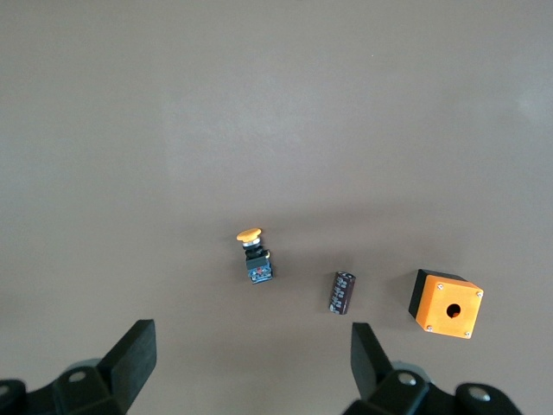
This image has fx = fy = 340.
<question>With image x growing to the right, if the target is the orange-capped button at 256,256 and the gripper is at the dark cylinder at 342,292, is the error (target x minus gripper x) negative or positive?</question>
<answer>negative</answer>
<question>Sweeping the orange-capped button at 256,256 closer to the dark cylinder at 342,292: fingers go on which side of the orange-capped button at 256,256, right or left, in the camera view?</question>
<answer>left</answer>
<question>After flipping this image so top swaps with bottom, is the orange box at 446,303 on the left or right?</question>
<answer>right</answer>
